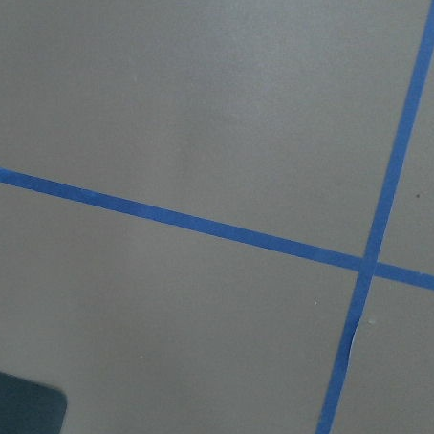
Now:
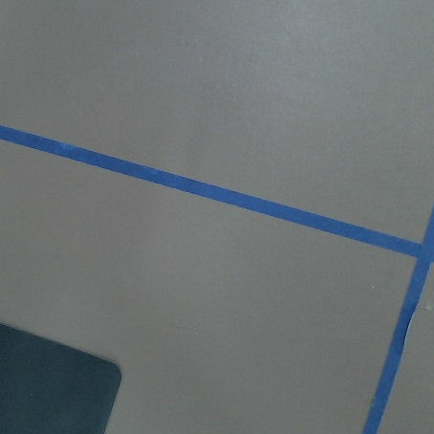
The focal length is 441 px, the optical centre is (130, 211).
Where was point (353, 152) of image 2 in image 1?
[291, 168]
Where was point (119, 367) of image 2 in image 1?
[65, 395]
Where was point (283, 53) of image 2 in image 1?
[218, 69]
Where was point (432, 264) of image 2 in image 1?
[373, 278]
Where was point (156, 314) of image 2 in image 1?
[100, 339]
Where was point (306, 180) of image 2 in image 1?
[246, 197]
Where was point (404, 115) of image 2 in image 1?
[341, 129]
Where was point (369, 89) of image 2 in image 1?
[305, 104]
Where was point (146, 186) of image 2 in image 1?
[85, 209]
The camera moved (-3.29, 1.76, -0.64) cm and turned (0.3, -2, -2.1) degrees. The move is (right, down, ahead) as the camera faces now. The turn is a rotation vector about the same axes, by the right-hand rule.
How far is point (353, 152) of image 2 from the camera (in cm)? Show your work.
In image 1: (291, 168)
Lens distortion: small
Without the rotation = (291, 168) rotated by (-0.3, 2, 2.1) degrees = (310, 176)
Disparity in x = 310 - 353 = -43 px
Pixels from centre = 310 - 130 = 180 px
Depth = (focal length · move right - pixels from centre · move ahead) / disparity = (441 · (-3.29) - 180 · (-0.64)) / (-43) = (-1450.89 - (-115.2)) / (-43) = -1335.69 / (-43) = 31.1 cm
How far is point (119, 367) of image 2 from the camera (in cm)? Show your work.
In image 1: (65, 395)
Lens distortion: small
Without the rotation = (65, 395) rotated by (-0.3, 2, 2.1) degrees = (74, 395)
Disparity in x = 74 - 119 = -45 px
Pixels from centre = 74 - 130 = -56 px
Depth = (focal length · move right - pixels from centre · move ahead) / disparity = (441 · (-3.29) - (-56) · (-0.64)) / (-45) = (-1450.89 - 35.84) / (-45) = -1486.73 / (-45) = 33.0 cm
